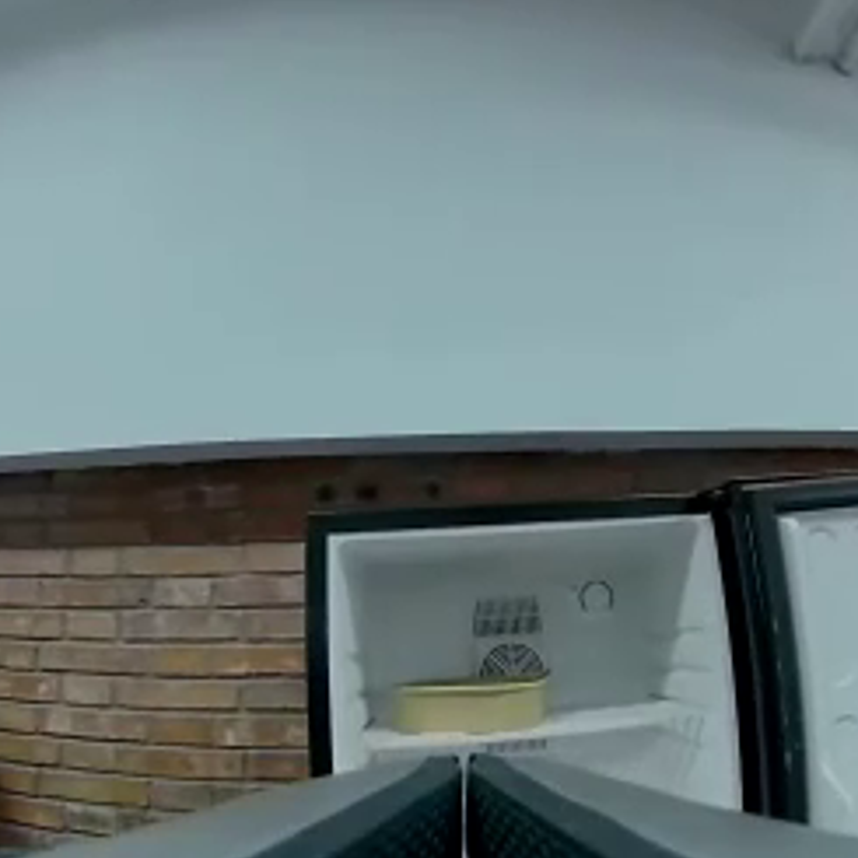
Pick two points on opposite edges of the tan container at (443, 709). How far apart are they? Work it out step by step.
Physical span ~ 15.6 cm
Opposite edges: (396, 710), (543, 704)
Span in the image = sqrt((543 - 396)**2 + (710 - 704)**2) = 147 px
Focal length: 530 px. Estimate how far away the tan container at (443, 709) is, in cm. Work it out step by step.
Depth = focal length * physical span / span in the image = 530 * 15.6 / 147 = 56.2 cm
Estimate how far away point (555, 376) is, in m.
0.89
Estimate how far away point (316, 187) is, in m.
0.97
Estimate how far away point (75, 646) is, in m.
0.85
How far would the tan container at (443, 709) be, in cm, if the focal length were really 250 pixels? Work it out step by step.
Depth = focal length * physical span / span in the image = 250 * 15.6 / 147 = 26.5 cm
